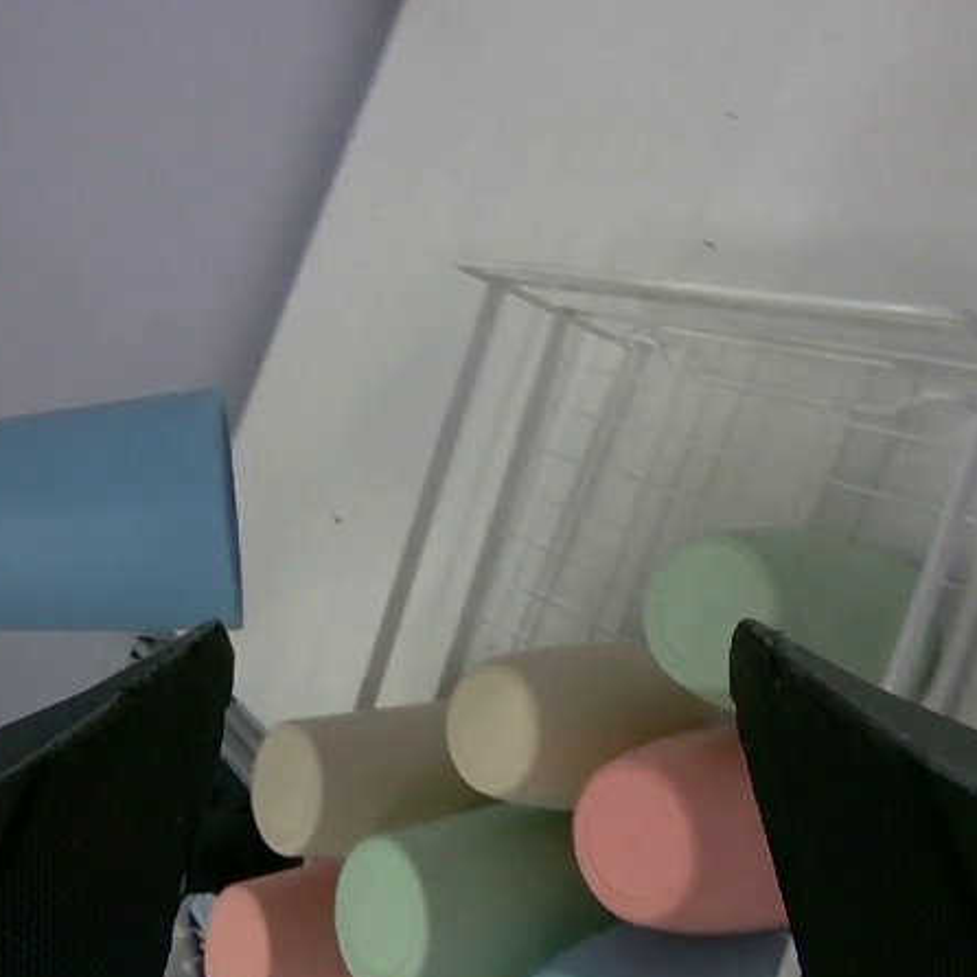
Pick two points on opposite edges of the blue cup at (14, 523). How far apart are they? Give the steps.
Actual span ≈ 6.7 cm
Endpoints: (8, 419), (21, 629)
Apparent span = √((21 - 8)² + (629 - 419)²) = 210 px
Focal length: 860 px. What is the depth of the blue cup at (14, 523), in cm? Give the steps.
Depth = focal length · actual span / apparent span = 860 · 6.7 / 210 = 27.4 cm
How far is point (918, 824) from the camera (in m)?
0.084
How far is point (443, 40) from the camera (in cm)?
76.1
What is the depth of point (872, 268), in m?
0.422
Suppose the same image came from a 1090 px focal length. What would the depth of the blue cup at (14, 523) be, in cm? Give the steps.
Depth = focal length · actual span / apparent span = 1090 · 6.7 / 210 = 34.8 cm
